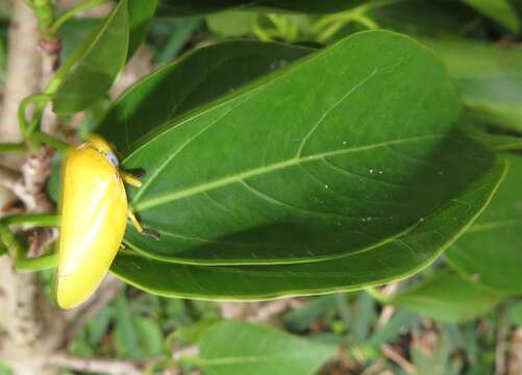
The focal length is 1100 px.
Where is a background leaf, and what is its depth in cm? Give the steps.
Pixel: (315, 273)
Edge pixels: (118, 276), (490, 198)
Span in the image = sqrt((490 - 118)^2 + (276 - 198)^2) = 380 px
Actual span: about 3.3 cm
Distance = focal length * actual span / span in the image = 1100 * 3.3 / 380 = 9.6 cm
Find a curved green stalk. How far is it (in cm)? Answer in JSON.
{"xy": [36, 263], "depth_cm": 10.3}
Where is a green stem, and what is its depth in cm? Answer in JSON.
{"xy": [36, 114], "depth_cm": 11.0}
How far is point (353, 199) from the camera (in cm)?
9.8
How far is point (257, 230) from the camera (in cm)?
9.9
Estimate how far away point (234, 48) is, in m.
0.115
